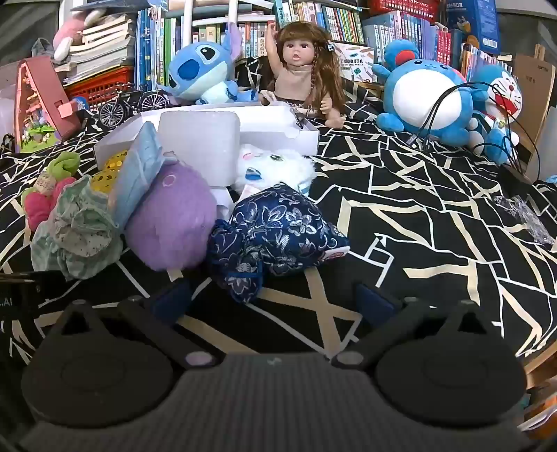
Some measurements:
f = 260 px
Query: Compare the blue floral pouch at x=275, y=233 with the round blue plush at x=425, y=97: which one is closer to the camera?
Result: the blue floral pouch
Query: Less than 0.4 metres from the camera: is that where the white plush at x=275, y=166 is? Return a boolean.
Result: true
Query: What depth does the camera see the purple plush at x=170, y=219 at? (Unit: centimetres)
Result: 13.9 centimetres
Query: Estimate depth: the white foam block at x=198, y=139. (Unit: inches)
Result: 7.1 inches
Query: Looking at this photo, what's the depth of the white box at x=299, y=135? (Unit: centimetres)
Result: 31.3 centimetres
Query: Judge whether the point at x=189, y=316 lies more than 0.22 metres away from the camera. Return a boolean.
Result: false
